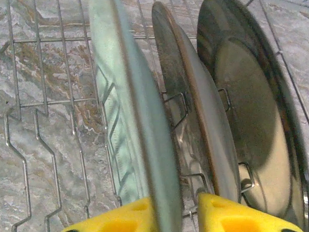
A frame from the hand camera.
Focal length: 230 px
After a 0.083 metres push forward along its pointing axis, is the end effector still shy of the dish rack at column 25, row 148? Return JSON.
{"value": true}
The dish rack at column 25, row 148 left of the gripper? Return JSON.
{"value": true}
